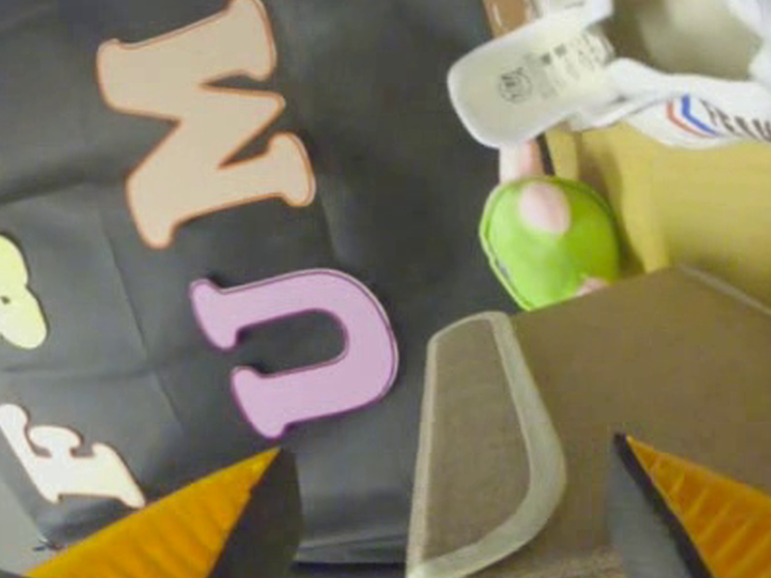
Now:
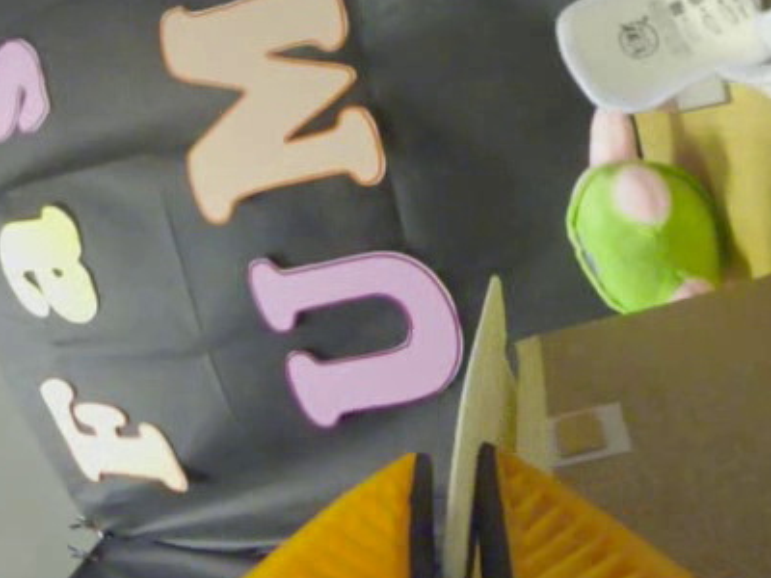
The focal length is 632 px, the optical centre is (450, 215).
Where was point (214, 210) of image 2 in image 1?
[155, 235]
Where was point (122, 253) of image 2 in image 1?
[67, 279]
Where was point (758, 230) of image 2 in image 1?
[647, 234]
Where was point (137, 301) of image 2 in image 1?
[84, 325]
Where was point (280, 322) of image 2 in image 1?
[223, 340]
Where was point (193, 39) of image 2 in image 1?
[129, 70]
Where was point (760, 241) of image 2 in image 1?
[650, 244]
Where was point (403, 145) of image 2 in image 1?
[331, 169]
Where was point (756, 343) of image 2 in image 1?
[630, 326]
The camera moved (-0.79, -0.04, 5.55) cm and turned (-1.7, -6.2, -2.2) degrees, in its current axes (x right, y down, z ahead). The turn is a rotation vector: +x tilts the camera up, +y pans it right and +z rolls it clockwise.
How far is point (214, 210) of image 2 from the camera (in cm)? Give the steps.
Same point in image 1: (155, 235)
Lens distortion: too large to triangulate
Depth by eye: about 98.2 cm
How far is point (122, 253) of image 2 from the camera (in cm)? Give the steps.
Same point in image 1: (67, 279)
Lens distortion: too large to triangulate
Depth by eye: about 103.1 cm
